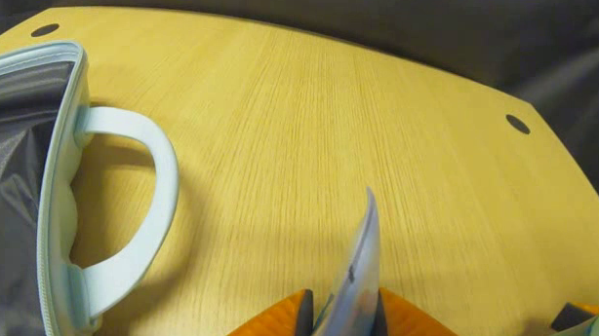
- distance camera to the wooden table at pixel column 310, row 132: 28.4 centimeters
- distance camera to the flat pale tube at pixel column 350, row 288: 9.8 centimeters
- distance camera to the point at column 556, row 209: 28.3 centimeters
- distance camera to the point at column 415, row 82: 43.2 centimeters
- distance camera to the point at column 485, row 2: 38.1 centimeters
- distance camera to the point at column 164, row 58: 33.0 centimeters
